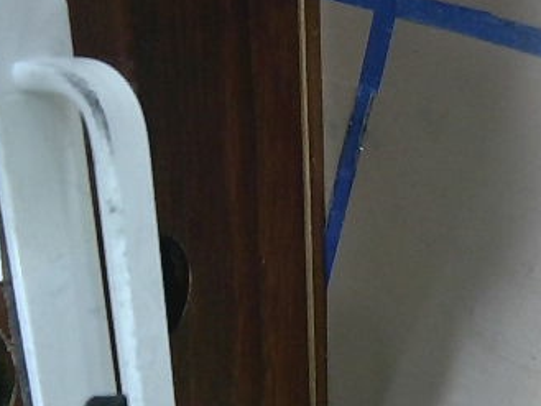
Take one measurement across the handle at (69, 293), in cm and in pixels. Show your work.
Physical span ≈ 4.0 cm
Endpoints: (14, 303), (161, 279)
Span in pixels = √((161 - 14)² + (303 - 279)²) = 149 px
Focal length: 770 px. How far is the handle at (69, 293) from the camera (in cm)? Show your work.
Depth = focal length × physical span / span in pixels = 770 × 4.0 / 149 = 20.7 cm
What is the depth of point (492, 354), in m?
0.325
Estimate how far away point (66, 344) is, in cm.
21.5
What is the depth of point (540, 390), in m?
0.318
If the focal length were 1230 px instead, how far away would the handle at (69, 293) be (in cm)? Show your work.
Depth = focal length × physical span / span in pixels = 1230 × 4.0 / 149 = 33.0 cm
